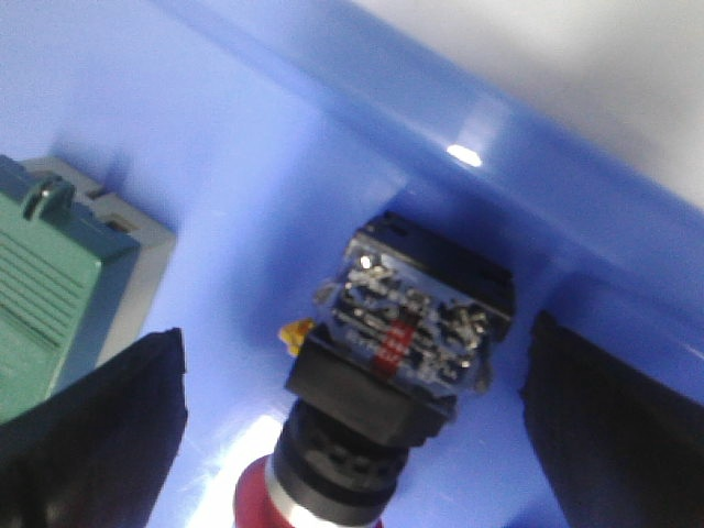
Taking depth into account, the green block at 55,298 and the spot at 612,190 are 4.8 inches apart.
Of the pair the spot at 612,190 and the spot at 8,436, the one farther out is the spot at 612,190.
The green block at 55,298 appears at a camera distance of 5.1 inches.
A straight line from the spot at 8,436 to the flat blue plastic tray at 276,132 would be 3.4 inches long.
The nearer to the camera, of the flat blue plastic tray at 276,132 and the spot at 190,340, is the flat blue plastic tray at 276,132.
The extra depth of the spot at 338,433 over the spot at 72,488 is 1.6 inches.
The real-world distance between the spot at 338,433 and the spot at 72,488 is approximately 2.1 inches.
Taking depth into account, the spot at 491,172 and the spot at 190,340 are 4.0 inches apart.
